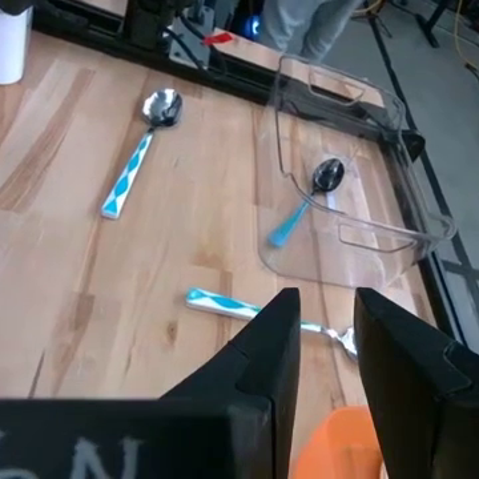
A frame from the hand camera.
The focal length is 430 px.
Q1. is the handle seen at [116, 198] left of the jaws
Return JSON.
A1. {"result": true}

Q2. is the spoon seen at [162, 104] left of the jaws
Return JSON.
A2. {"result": true}

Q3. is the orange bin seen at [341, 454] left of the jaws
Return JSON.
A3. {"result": false}

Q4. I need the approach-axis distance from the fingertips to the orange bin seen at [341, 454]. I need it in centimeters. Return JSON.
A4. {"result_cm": 15.4}

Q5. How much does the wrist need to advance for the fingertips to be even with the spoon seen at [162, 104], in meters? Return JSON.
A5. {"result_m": 0.411}

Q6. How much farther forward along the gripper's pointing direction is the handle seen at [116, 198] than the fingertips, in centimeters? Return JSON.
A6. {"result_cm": 28.0}

